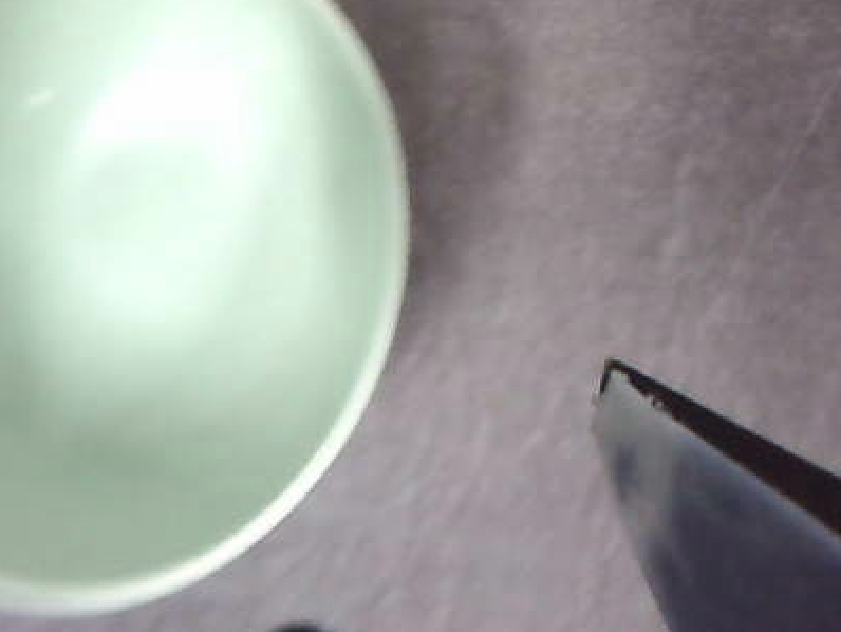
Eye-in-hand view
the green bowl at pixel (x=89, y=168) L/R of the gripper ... left
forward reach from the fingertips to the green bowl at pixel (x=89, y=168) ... 0.117 metres
